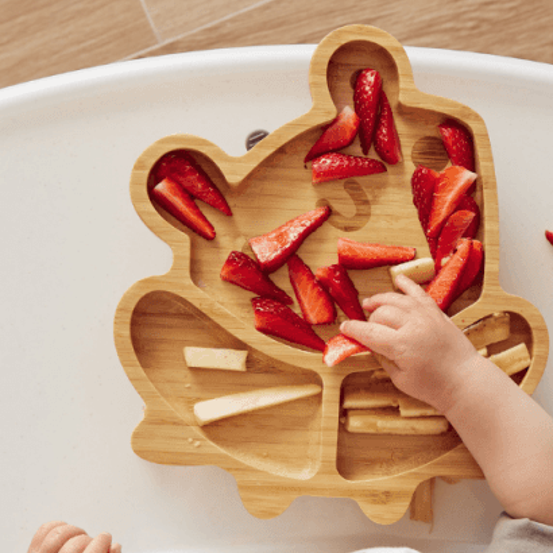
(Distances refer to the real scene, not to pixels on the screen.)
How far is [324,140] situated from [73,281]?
0.77 feet

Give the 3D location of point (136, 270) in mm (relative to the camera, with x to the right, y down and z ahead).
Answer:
(-113, -4, 756)

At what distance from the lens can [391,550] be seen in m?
0.69

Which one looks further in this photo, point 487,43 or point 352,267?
point 487,43

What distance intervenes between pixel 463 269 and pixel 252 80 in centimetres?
24

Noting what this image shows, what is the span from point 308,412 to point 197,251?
0.48 ft

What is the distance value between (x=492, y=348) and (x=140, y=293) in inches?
10.6

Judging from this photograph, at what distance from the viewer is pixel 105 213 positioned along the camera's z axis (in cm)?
76

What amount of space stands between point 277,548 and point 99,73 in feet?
1.34

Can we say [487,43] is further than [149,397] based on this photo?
Yes

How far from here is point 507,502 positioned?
2.19 ft

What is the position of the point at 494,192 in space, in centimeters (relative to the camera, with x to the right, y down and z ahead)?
(16, -6, 67)

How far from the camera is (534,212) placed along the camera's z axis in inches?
29.3

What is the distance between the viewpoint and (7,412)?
0.75m

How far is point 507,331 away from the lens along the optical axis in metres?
0.68

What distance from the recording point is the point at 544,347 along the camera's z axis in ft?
2.19

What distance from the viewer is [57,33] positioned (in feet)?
4.12

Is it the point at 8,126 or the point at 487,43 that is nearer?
the point at 8,126

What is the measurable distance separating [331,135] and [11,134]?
268mm

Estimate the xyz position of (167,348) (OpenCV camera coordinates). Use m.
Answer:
(-0.08, 0.06, 0.70)

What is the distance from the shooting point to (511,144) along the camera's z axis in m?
0.75
